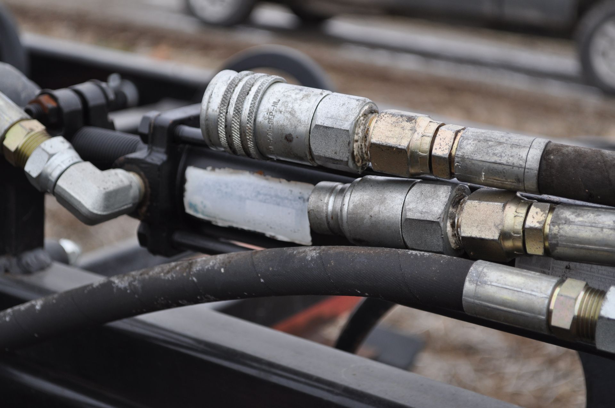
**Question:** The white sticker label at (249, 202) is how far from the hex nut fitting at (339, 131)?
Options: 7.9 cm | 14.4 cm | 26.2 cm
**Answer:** 7.9 cm

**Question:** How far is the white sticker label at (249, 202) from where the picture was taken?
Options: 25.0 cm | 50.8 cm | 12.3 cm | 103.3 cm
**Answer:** 50.8 cm

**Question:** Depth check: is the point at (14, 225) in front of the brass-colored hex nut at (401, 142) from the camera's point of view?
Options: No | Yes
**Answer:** No

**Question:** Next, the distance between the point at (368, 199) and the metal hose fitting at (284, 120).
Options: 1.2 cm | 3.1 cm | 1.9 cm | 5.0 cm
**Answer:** 5.0 cm

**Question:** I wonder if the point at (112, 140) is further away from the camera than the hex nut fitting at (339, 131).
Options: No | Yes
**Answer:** Yes

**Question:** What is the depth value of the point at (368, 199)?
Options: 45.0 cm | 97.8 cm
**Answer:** 45.0 cm

